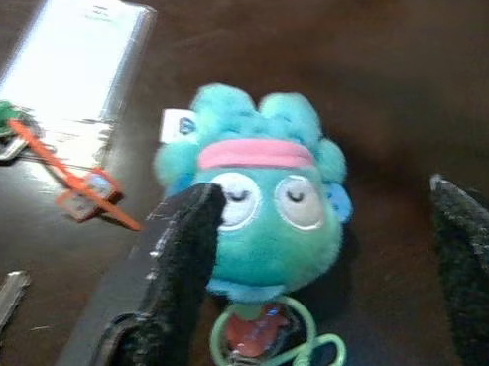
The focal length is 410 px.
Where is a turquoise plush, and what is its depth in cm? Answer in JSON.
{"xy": [279, 242], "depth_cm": 14.7}
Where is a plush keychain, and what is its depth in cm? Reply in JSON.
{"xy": [279, 171], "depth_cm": 15.9}
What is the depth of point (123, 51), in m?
0.24
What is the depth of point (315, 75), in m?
0.24
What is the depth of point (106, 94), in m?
0.22
